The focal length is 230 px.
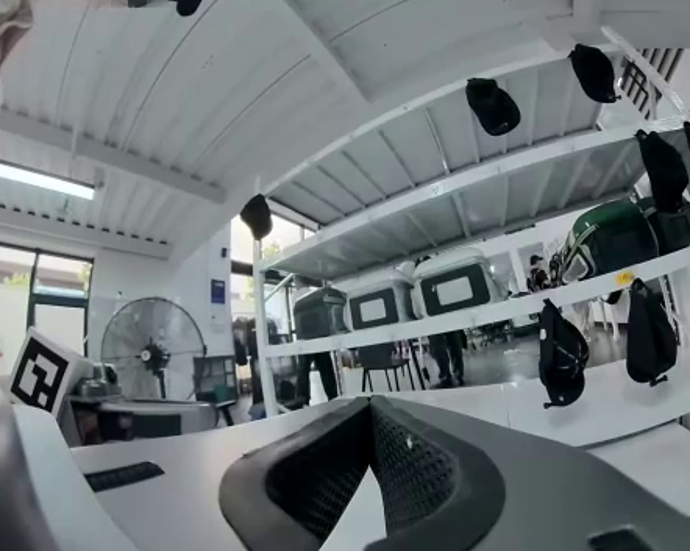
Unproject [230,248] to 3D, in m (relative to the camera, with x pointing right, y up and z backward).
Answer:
(-2.414, 0.563, -4.747)

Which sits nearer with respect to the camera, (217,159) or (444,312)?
(444,312)

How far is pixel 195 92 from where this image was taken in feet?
4.78

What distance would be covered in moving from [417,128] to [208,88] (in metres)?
1.69

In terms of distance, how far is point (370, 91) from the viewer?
1.65 meters

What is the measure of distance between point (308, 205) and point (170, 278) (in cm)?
344.6

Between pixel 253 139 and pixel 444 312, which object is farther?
pixel 253 139

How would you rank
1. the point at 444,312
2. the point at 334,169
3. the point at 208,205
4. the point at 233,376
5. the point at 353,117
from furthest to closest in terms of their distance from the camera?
the point at 233,376
the point at 208,205
the point at 353,117
the point at 334,169
the point at 444,312

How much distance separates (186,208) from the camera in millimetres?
2881

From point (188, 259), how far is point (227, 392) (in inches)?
95.25

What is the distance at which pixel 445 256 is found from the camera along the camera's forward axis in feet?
2.71

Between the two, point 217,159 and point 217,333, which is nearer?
point 217,159

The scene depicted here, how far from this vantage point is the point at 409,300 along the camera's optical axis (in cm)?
93.3

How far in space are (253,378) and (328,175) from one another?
1.61m

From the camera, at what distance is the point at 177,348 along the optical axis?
10.706ft

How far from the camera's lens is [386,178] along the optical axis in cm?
131.5

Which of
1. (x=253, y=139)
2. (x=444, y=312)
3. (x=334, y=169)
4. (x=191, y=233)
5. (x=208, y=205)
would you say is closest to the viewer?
(x=444, y=312)

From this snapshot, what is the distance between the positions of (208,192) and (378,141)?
2.33 m

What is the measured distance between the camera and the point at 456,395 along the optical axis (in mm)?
1003

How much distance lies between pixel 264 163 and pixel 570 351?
2763 mm

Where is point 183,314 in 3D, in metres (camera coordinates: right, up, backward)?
(-2.687, -0.623, -3.525)

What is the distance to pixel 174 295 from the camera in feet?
11.57

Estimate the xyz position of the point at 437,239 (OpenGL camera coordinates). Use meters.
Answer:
(0.498, 0.197, -1.203)
